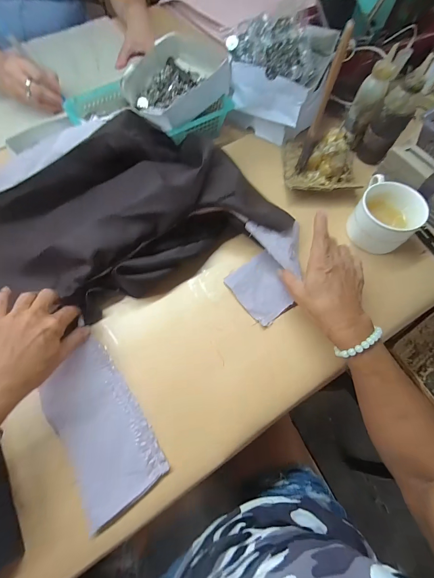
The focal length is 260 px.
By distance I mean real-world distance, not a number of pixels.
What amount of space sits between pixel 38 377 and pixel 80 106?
1.456 ft

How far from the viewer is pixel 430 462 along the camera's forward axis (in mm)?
258

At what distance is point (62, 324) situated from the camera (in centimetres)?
28.9

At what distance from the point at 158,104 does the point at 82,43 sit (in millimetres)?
376

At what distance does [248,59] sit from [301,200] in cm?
23.3

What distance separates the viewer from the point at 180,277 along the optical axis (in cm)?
38.5

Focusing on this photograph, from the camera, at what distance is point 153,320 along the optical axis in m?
0.38

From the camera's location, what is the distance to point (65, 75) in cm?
57.1

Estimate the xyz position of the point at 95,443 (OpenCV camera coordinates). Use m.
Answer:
(-0.138, 0.176, 0.300)

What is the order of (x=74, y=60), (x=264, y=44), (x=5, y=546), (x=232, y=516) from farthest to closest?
1. (x=74, y=60)
2. (x=264, y=44)
3. (x=232, y=516)
4. (x=5, y=546)

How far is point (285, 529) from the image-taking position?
10.63 inches

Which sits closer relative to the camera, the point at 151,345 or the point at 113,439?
the point at 113,439

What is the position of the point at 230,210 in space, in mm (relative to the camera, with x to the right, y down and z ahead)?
(18, -108, 362)

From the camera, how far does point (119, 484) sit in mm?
284

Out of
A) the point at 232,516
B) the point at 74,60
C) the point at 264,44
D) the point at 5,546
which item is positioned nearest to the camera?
the point at 5,546

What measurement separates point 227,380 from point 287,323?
116 millimetres

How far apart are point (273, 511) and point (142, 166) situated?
47.4 centimetres

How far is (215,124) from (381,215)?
317 millimetres

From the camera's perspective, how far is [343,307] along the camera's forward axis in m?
0.29

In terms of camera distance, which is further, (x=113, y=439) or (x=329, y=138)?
(x=329, y=138)

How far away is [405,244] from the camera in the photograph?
1.331 ft

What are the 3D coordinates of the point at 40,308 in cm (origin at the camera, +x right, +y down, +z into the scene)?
(-18.8, 2.1, 28.3)
